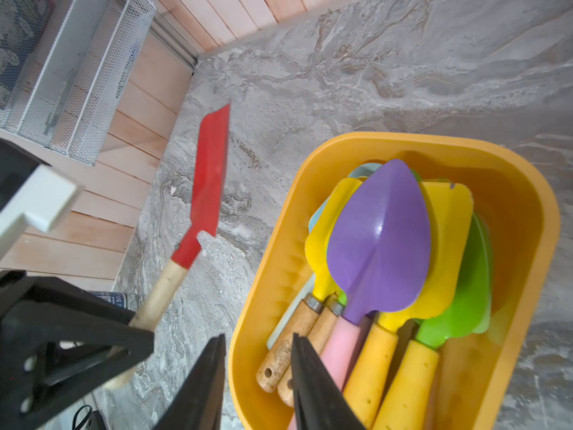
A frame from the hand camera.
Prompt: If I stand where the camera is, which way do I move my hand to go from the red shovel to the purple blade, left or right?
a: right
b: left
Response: a

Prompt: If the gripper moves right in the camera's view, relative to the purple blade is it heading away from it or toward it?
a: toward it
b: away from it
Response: a

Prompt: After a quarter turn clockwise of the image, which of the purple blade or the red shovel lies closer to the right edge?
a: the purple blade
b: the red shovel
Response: a

